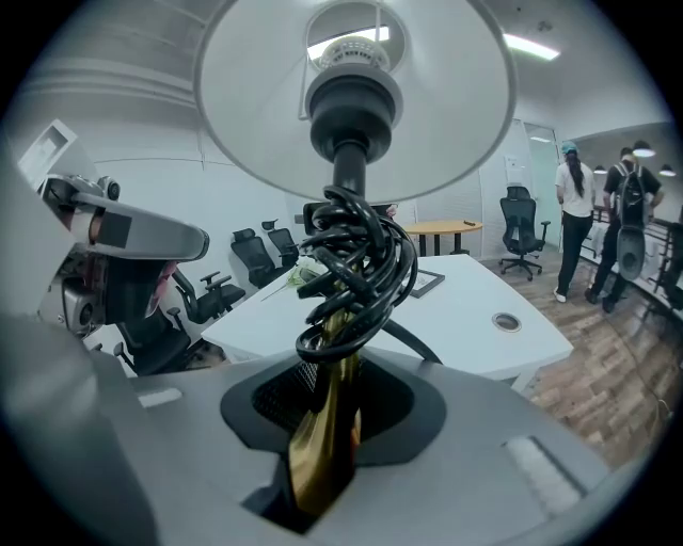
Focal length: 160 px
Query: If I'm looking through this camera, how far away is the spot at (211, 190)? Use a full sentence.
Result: The distance between the camera and the spot at (211, 190) comes out to 63.8 in.
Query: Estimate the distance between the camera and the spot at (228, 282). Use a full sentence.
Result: The estimated depth of the spot at (228, 282) from the camera is 72.9 in.
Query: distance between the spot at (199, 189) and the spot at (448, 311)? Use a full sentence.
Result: Taking depth into account, the spot at (199, 189) and the spot at (448, 311) are 98.8 in apart.
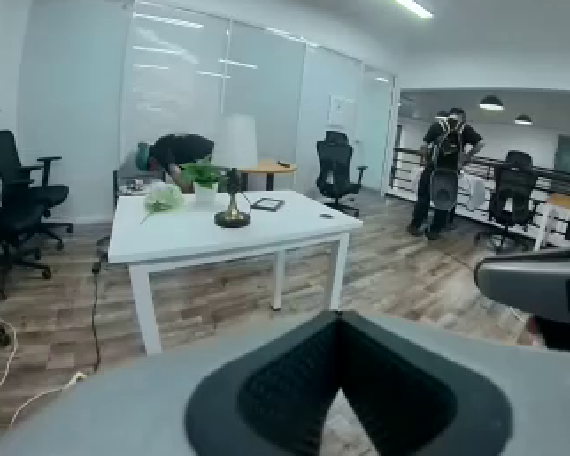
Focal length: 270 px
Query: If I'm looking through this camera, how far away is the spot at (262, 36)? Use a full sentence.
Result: The distance between the camera and the spot at (262, 36) comes out to 107.4 in.
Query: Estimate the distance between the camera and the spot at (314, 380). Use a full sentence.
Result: The estimated depth of the spot at (314, 380) from the camera is 3.7 in.
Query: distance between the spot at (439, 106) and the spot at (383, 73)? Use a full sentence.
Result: Taking depth into account, the spot at (439, 106) and the spot at (383, 73) are 51.7 in apart.
